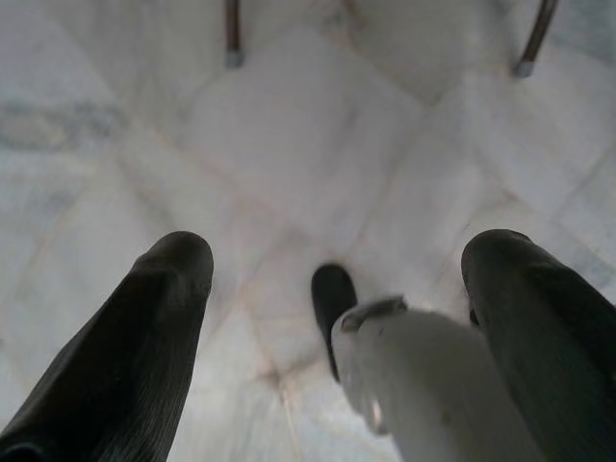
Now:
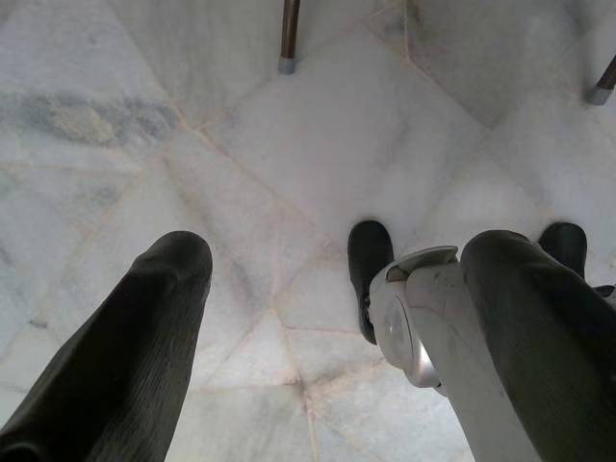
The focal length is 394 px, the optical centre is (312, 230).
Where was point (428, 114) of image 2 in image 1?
[373, 97]
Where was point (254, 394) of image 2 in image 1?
[228, 390]
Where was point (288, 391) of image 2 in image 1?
[263, 384]
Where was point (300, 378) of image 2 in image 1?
[274, 369]
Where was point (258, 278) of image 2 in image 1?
[222, 270]
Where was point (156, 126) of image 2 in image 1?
[108, 128]
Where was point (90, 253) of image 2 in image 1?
[47, 262]
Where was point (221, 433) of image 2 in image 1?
[197, 437]
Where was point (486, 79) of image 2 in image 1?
[423, 61]
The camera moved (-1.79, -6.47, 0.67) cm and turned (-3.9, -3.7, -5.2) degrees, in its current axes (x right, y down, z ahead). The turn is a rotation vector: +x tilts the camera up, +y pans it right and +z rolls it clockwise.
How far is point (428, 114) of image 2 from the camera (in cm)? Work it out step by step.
Same point in image 1: (373, 97)
Lens distortion: small
With the camera's turn undone = (373, 97) rotated by (3.9, 3.7, 5.2) degrees = (415, 72)
Parallax in y = 72 - 114 = -42 px
Pixels from centre = 72 - 230 = -158 px
Depth = (focal length * move down - pixels from centre * move ahead) / parallax = (394 * (-6.47) - (-158) * 0.67) / (-42) = (-2549.18 - (-105.86)) / (-42) = -2443.32 / (-42) = 58.2 cm
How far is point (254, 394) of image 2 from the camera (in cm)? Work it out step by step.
Same point in image 1: (228, 390)
Lens distortion: small
With the camera's turn undone = (228, 390) rotated by (3.9, 3.7, 5.2) degrees = (244, 351)
Parallax in y = 351 - 394 = -43 px
Pixels from centre = 351 - 230 = 121 px
Depth = (focal length * move down - pixels from centre * move ahead) / parallax = (394 * (-6.47) - 121 * 0.67) / (-43) = (-2549.18 - 81.07) / (-43) = -2630.25 / (-43) = 61.2 cm
